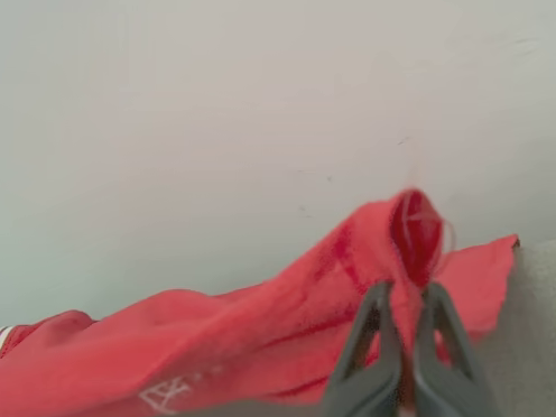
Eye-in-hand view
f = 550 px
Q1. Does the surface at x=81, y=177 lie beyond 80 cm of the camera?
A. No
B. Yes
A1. A. No

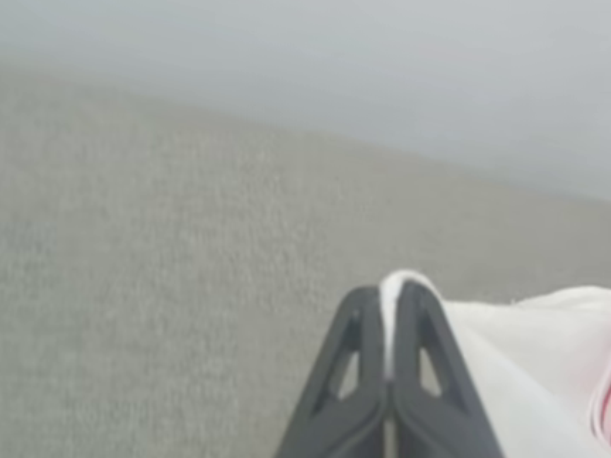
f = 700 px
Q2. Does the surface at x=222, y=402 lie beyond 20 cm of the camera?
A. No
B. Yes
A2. B. Yes

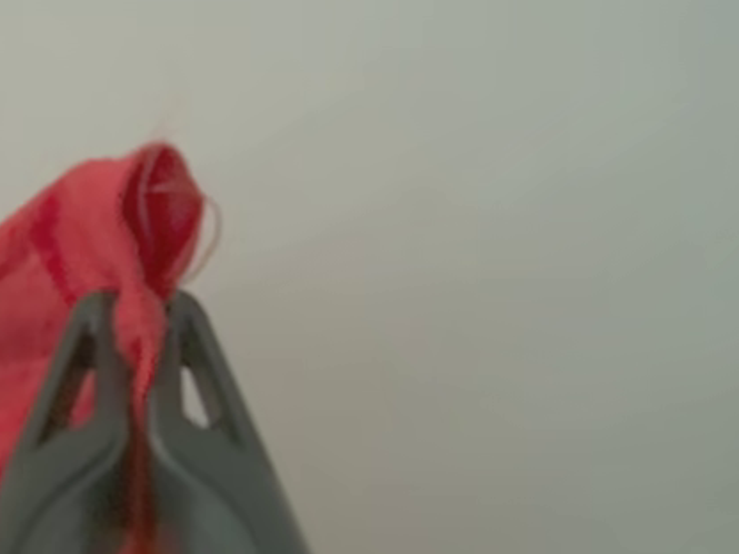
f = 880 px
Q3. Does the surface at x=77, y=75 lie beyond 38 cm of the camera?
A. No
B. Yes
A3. A. No

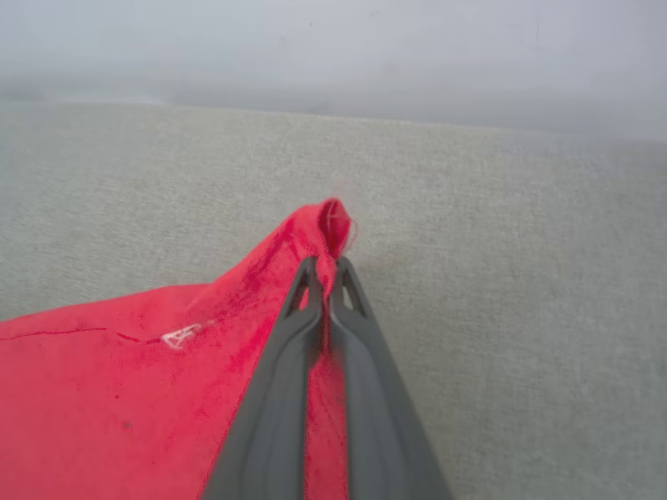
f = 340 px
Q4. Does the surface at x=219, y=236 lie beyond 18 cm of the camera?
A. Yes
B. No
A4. A. Yes

